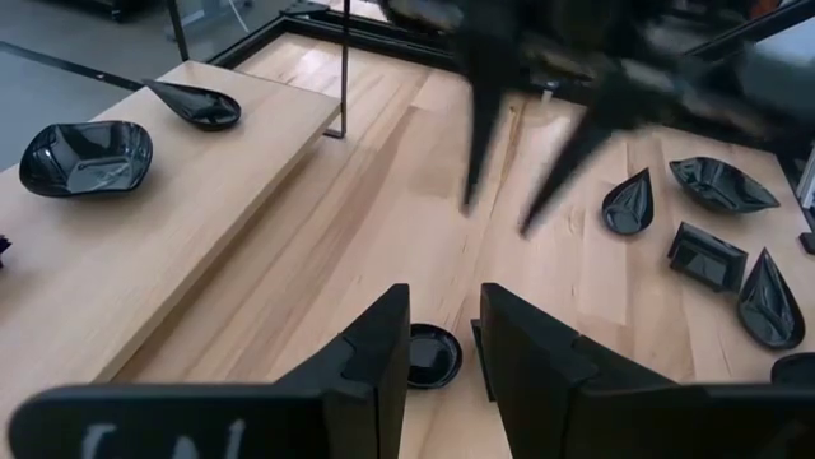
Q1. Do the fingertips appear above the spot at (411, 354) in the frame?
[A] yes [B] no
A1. [A] yes

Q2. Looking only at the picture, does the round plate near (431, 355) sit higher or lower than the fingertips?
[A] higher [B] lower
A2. [B] lower

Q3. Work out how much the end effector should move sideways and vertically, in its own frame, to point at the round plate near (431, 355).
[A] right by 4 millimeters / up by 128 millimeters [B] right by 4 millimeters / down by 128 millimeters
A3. [B] right by 4 millimeters / down by 128 millimeters

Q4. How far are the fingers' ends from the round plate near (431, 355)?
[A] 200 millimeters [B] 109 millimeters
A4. [A] 200 millimeters

